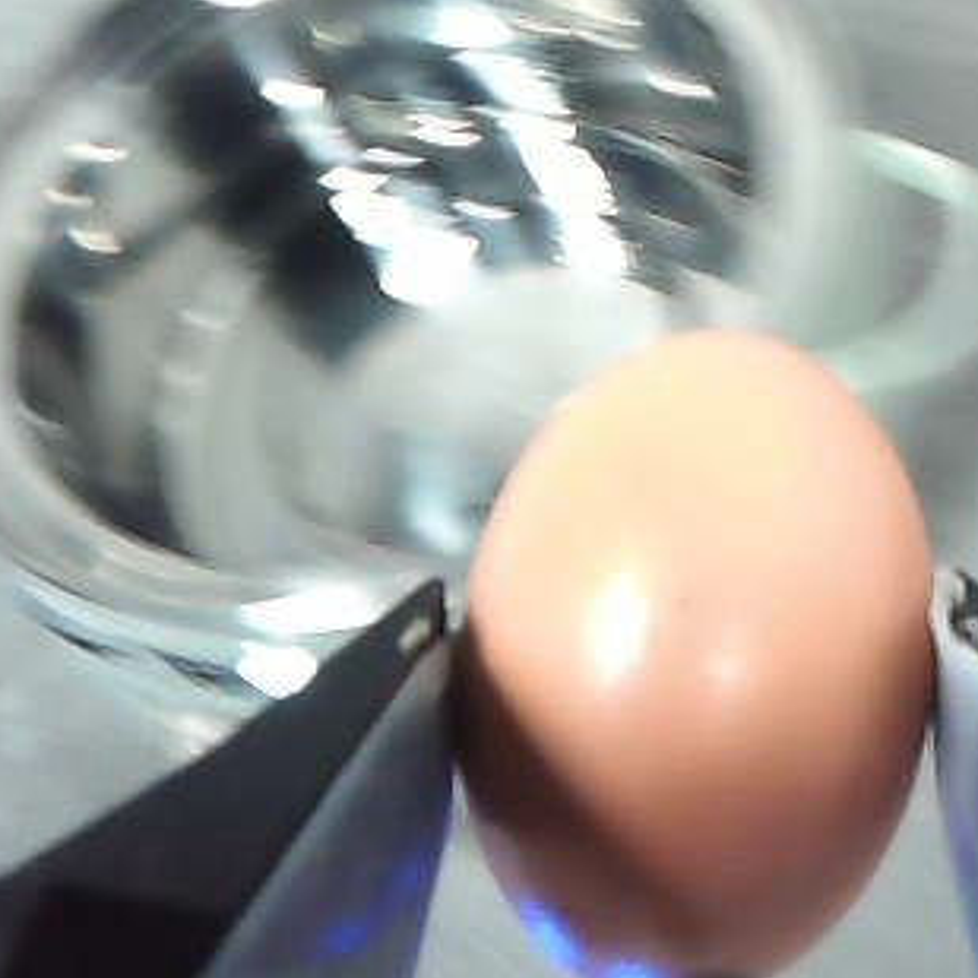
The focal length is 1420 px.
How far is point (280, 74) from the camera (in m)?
0.418
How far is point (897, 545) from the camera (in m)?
0.120
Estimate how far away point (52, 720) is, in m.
0.436
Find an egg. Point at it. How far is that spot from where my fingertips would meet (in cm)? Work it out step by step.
Where the fingertips would meet: pixel (694, 615), depth: about 13.4 cm
Egg: pixel (694, 647), depth: about 10.7 cm
Ahead = object depth - fingertip depth = 10.7 - 13.4 = -2.7 cm
Right of the fingertips: about 0.0 cm
Down from the fingertips: about -0.3 cm
Straight-line distance = sqrt(ahead^2 + right^2 + down^2) = sqrt((-2.7)^2 + 0.0^2 + (-0.3)^2) = 2.7 cm
